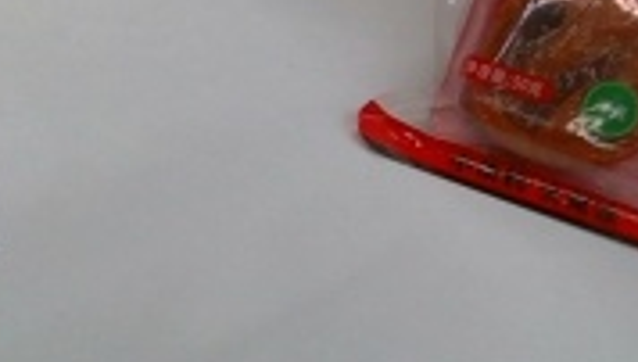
For this image, determine the depth of the red-and-black plastic snack packet at pixel 593,5. Give it in cm.
24 centimeters.
How far off is pixel 439,227 from whoever took this picture in cm?
24 centimeters.
What's the 3D distance pixel 87,127 to the red-and-black plastic snack packet at pixel 593,5 in cm?
16 centimeters.
How far back from the lens is pixel 87,127 in cm?
23 centimeters.
Is pixel 98,281 at a shallower depth than pixel 586,188? True or false?
True.
